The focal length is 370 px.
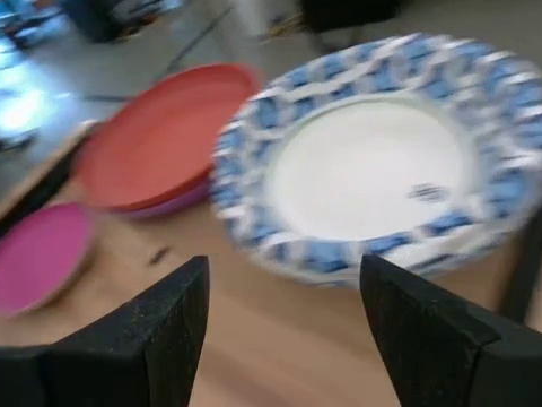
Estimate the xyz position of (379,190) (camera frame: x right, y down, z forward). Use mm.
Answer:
(64, -8, 218)

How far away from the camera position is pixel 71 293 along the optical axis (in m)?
0.514

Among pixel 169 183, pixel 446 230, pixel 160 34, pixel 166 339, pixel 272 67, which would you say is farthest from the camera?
pixel 160 34

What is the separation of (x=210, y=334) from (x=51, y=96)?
4454mm

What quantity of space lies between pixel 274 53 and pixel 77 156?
2.173m

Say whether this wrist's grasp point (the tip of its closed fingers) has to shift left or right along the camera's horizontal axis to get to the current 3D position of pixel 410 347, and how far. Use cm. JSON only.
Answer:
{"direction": "right", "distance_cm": 2.5}

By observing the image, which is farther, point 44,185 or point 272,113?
point 44,185

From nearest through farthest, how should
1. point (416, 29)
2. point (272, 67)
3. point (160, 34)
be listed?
1. point (416, 29)
2. point (272, 67)
3. point (160, 34)

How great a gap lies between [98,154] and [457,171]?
1.060ft

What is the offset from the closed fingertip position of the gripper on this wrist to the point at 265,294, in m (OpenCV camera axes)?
(-0.012, 0.081, 0.294)

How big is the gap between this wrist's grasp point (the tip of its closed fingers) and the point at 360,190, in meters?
0.127

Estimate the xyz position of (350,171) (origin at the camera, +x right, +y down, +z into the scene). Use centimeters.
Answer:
(5.0, -2.0, 23.5)

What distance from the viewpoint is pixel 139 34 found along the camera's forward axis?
13.770 feet

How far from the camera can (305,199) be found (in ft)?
0.762

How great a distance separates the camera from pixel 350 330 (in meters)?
0.348

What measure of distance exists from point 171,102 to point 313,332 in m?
0.289

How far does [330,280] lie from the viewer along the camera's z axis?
0.566 feet

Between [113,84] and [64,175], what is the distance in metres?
3.130

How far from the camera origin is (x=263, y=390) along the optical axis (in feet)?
1.110

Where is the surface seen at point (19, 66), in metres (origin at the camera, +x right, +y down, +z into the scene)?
(-3.589, -1.961, 5.039)

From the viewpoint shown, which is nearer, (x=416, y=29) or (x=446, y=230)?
(x=446, y=230)

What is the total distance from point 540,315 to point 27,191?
33.47 inches

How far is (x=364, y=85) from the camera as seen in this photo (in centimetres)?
26.1

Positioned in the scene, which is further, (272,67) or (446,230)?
(272,67)

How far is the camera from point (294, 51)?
2.551 m

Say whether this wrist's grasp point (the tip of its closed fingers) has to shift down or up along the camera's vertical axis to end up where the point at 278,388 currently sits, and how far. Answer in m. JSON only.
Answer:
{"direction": "down", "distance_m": 0.150}

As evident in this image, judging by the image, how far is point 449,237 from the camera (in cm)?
16.1
